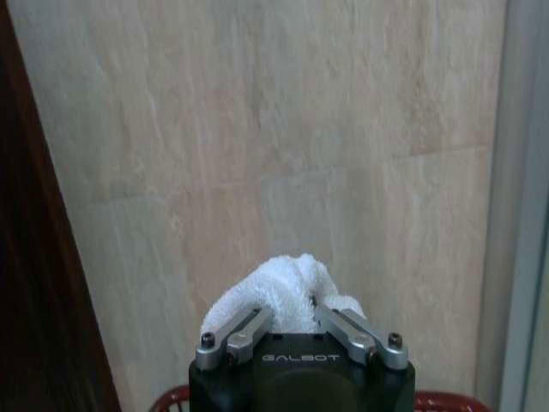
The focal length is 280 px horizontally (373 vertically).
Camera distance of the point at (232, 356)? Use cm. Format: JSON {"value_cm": 12}
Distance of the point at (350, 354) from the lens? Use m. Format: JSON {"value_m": 0.13}
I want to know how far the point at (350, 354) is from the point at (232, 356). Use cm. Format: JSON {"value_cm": 5}
